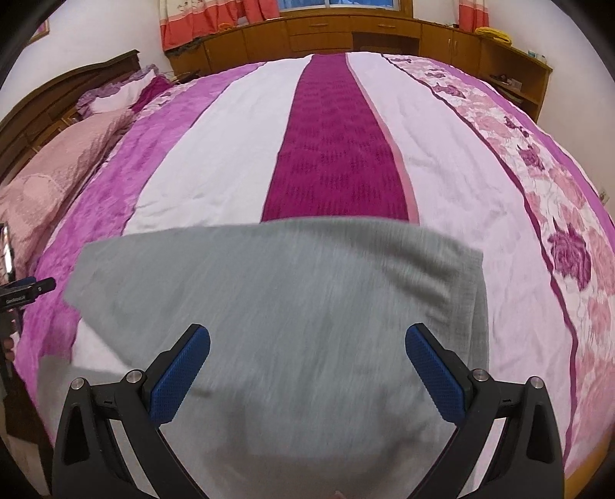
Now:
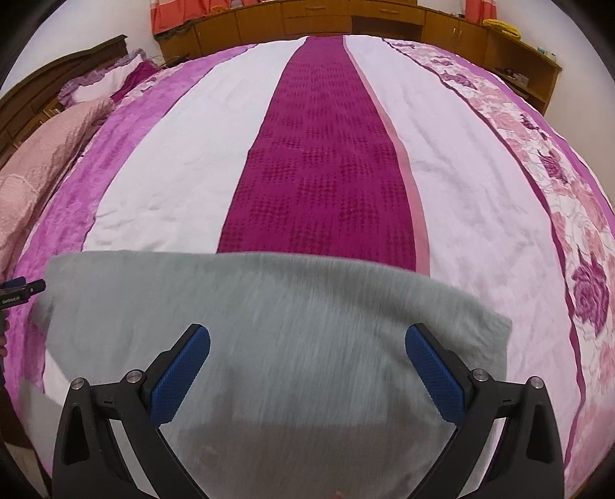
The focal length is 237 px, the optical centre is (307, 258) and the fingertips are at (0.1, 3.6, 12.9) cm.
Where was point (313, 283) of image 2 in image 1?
[336, 237]
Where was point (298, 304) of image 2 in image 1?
[326, 253]
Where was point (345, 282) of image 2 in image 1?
[359, 233]
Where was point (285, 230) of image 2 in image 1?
[312, 207]
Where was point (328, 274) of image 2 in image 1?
[347, 228]
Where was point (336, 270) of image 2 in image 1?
[352, 225]
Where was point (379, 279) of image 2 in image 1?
[382, 228]
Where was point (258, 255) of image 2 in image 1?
[295, 220]
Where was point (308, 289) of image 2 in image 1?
[333, 241]
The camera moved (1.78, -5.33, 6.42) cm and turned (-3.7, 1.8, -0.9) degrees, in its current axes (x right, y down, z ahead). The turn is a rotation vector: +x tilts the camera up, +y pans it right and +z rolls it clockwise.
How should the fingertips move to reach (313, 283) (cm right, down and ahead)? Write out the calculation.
Match in image 1: (336, 237)
Lens distortion: small
Without the rotation = (336, 237) rotated by (3.7, -1.8, 0.9) degrees = (329, 222)
Shift in y = 222 − 283 = -61 px
Pixels from centre = 222 − 258 = -36 px
Depth = (focal length × move down − pixels from centre × move ahead) ÷ shift = (237 × (-5.33) − (-36) × 6.42) ÷ (-61) = (-1263.21 − (-231.12)) ÷ (-61) = -1032.09 ÷ (-61) = 16.9 cm
Right of the camera = (x − centre x) × depth ÷ focal length = (313 − 307) × 16.9 ÷ 237 = 0.4 cm
Down from the camera = (y − centre y) × depth ÷ focal length = (283 − 258) × 16.9 ÷ 237 = 1.8 cm
Offset = (right, down, depth) − fingertips = (0.4, 1.8, 16.9) − (0.1, 3.6, 12.9) = (0.3, -1.8, 4.0) cm
Would closing now pinch that exact spot? no
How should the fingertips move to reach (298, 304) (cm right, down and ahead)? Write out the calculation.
Match in image 1: (326, 253)
Lens distortion: small
Without the rotation = (326, 253) rotated by (3.7, -1.8, 0.9) degrees = (319, 238)
Shift in y = 238 − 304 = -66 px
Pixels from centre = 238 − 258 = -20 px
Depth = (focal length × move down − pixels from centre × move ahead) ÷ shift = (237 × (-5.33) − (-20) × 6.42) ÷ (-66) = (-1263.21 − (-128.4)) ÷ (-66) = -1134.81 ÷ (-66) = 17.2 cm
Right of the camera = (x − centre x) × depth ÷ focal length = (298 − 307) × 17.2 ÷ 237 = -0.7 cm
Down from the camera = (y − centre y) × depth ÷ focal length = (304 − 258) × 17.2 ÷ 237 = 3.3 cm
Offset = (right, down, depth) − fingertips = (-0.7, 3.3, 17.2) − (0.1, 3.6, 12.9) = (-0.8, -0.3, 4.3) cm
Would closing now pinch that exact spot? no
